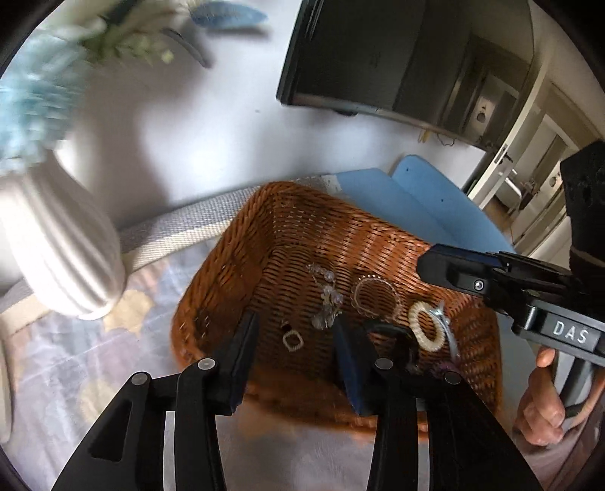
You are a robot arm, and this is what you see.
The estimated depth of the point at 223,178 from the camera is 26.6 centimeters.
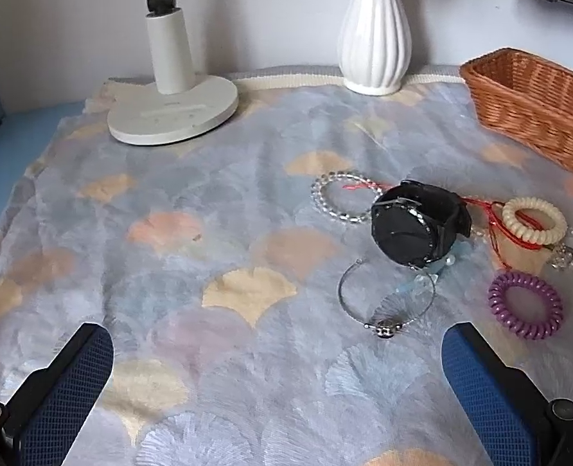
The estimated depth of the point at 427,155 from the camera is 35.9 centimeters.
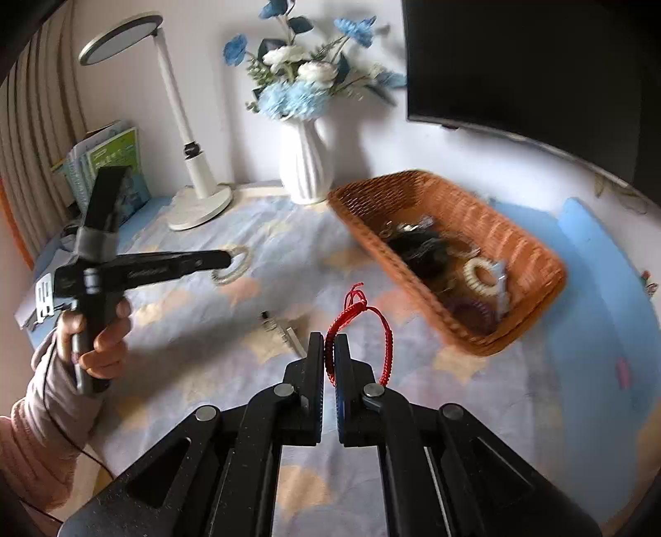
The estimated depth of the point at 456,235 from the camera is 32.8 centimeters.
